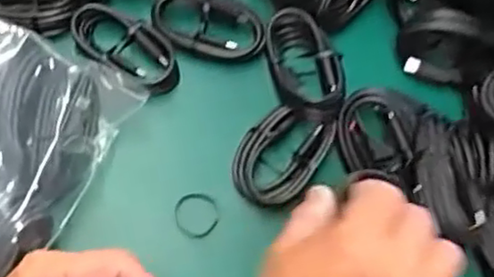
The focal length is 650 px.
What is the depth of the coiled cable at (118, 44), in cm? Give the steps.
Endpoints: (72, 16), (179, 79)
Actual size ≈ 8.0 cm
Size in pixels = √((179 − 72)² + (79 − 16)²) = 124 px
Depth = focal length × actual size / size in pixels = 650 × 8.0 / 124 = 41.9 cm
